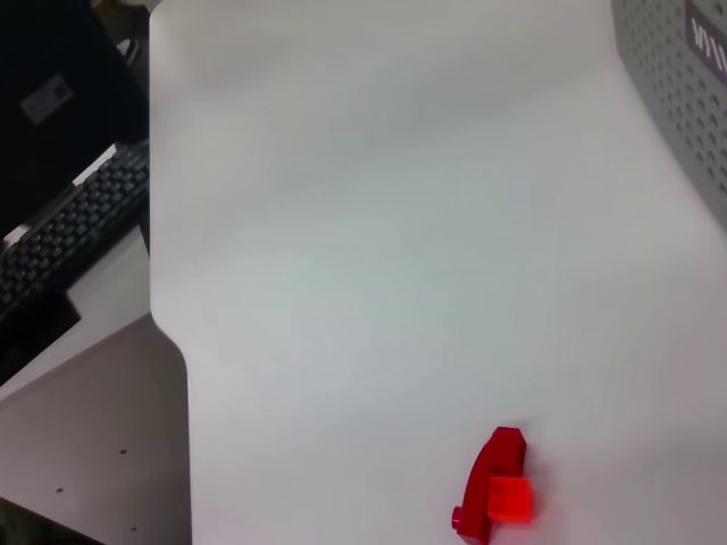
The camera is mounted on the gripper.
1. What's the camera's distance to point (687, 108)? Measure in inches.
Depth: 11.6 inches.
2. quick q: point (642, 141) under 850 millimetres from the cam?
yes
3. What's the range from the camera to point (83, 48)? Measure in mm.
701 millimetres, roughly.
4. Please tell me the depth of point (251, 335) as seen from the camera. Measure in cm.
It's about 39.0 centimetres away.
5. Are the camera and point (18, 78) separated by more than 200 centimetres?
no
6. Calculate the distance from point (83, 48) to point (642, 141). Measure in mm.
Around 570 millimetres, point to point.
